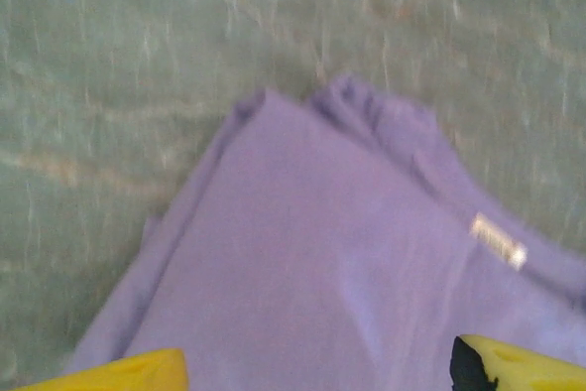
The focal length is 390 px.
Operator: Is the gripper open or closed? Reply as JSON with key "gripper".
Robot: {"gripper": "open"}
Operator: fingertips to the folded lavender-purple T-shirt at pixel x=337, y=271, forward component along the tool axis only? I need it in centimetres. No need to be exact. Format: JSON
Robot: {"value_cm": 11}
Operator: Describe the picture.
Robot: A purple garment with a small pale label at its neckline lies on a mottled grey-green surface, with two yellow gripper fingers at the bottom edge.
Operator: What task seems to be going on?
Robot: Handling or folding a garment
